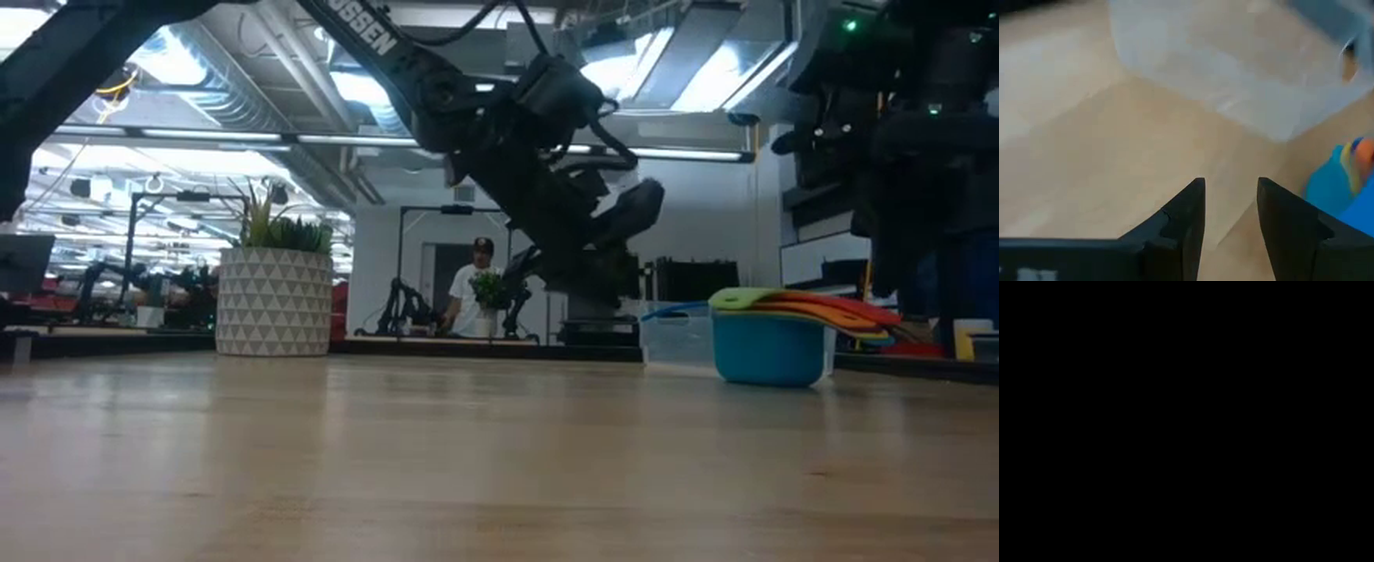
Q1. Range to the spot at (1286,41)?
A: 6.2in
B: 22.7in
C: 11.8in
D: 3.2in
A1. C: 11.8in

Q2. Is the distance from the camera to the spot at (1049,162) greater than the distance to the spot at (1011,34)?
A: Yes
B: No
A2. B: No

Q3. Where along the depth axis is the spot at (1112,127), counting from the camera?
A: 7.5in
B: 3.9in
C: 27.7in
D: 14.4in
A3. A: 7.5in

